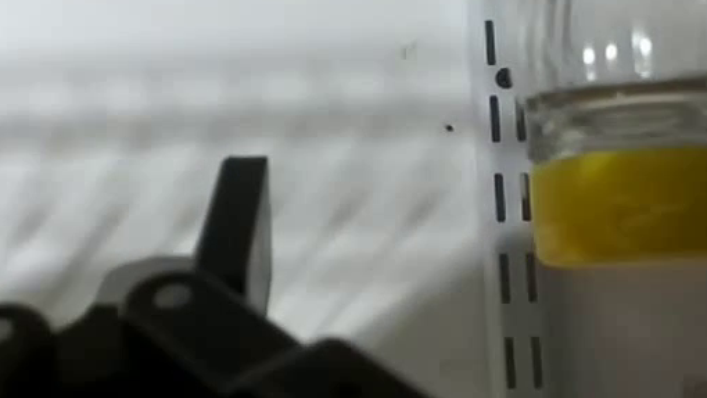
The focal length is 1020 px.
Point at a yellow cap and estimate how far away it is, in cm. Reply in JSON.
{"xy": [649, 203], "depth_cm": 14.7}
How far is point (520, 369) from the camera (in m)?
0.404
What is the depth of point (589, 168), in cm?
15.3
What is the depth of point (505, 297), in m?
0.410
